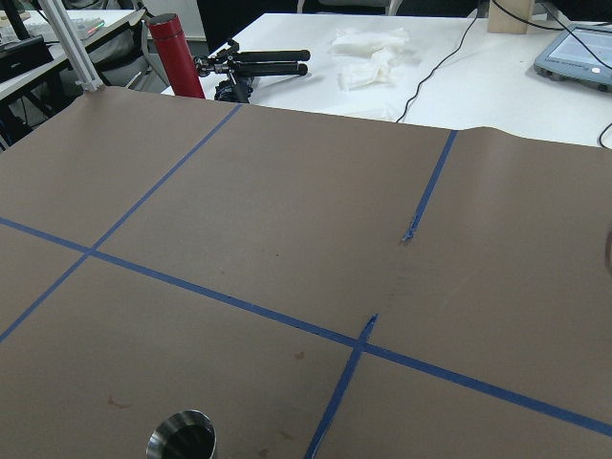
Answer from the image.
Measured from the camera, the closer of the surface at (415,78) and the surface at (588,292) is the surface at (588,292).
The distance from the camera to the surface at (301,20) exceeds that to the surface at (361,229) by 811 millimeters.
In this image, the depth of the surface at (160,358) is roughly 479 millimeters.
